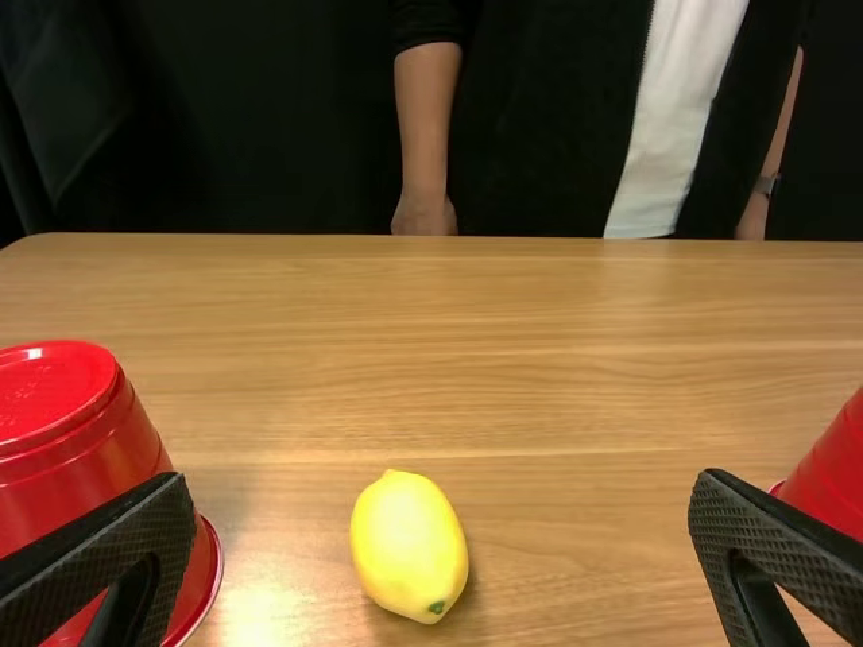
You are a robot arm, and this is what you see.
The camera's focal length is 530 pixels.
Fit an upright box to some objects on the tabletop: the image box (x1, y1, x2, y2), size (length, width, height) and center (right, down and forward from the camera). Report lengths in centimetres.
yellow lemon: [351, 470, 468, 624], [5.6, 4.4, 4.5], [-1.0, 10.2, 22.8] cm

